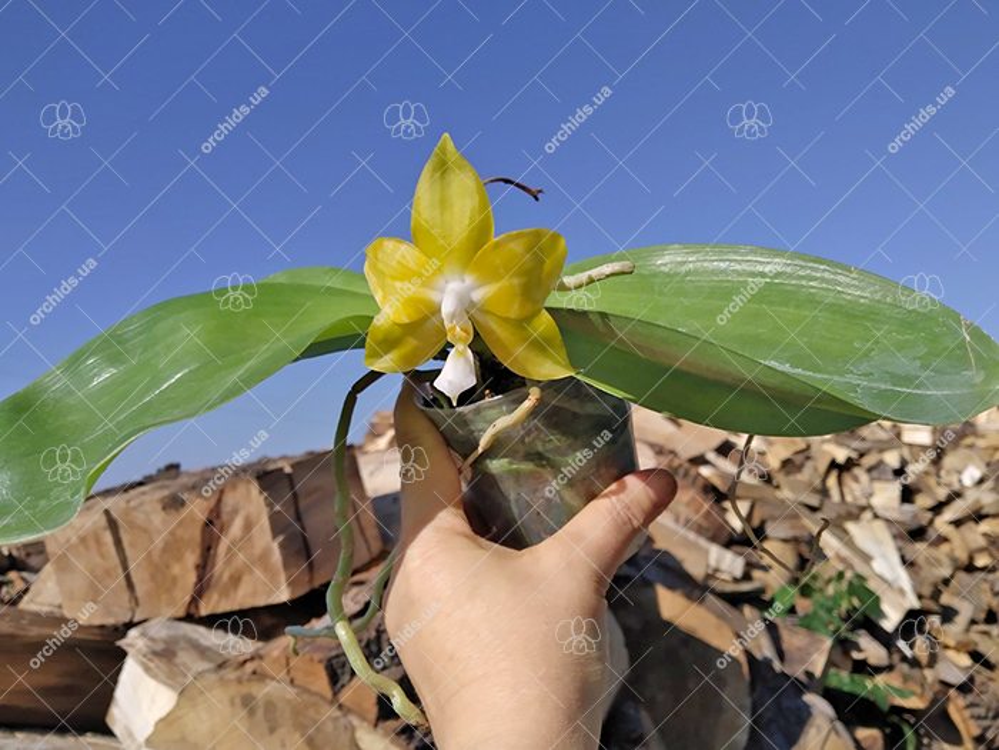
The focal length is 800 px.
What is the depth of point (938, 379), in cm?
25.7
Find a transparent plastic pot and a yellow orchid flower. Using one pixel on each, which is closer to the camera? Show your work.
Transparent plastic pot: pixel (538, 457), depth ≈ 28.2 cm
Yellow orchid flower: pixel (464, 286), depth ≈ 25.3 cm
Compare the depths: 25.3 < 28.2
Closer: yellow orchid flower
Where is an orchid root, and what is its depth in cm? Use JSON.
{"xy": [346, 572], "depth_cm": 28.4}
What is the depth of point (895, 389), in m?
0.249
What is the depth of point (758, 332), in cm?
27.7
